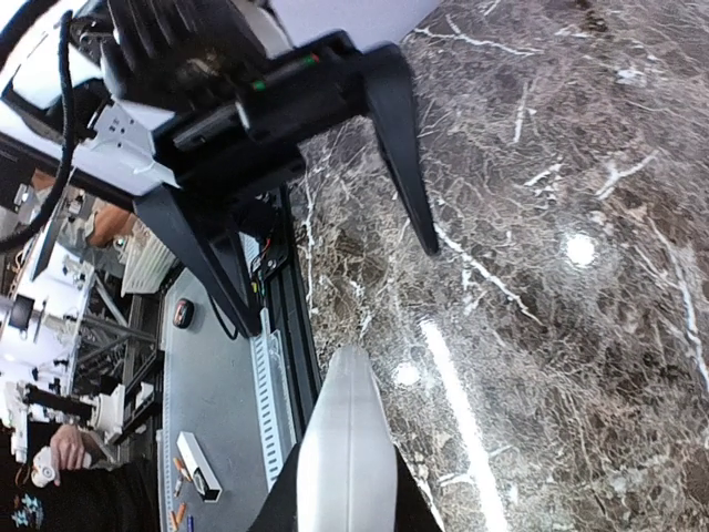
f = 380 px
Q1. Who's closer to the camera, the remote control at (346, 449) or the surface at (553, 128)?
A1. The remote control at (346, 449).

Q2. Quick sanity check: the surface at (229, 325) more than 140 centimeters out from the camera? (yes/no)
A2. No.

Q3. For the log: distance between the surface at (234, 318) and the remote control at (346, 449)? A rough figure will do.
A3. 11 centimeters.

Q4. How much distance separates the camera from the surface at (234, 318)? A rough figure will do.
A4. 16 centimeters.

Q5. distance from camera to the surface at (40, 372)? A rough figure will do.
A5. 265 centimeters.

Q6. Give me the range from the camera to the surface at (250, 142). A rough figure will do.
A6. 17 centimeters.

